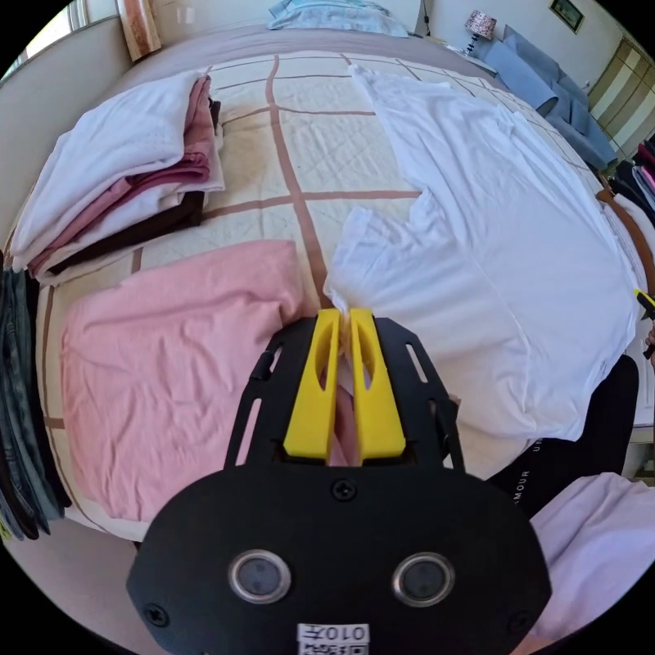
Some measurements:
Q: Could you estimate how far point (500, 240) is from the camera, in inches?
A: Around 9 in
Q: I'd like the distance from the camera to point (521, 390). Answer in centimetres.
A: Around 18 cm
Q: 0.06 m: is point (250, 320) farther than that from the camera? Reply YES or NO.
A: YES
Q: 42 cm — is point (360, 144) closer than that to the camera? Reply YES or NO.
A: YES
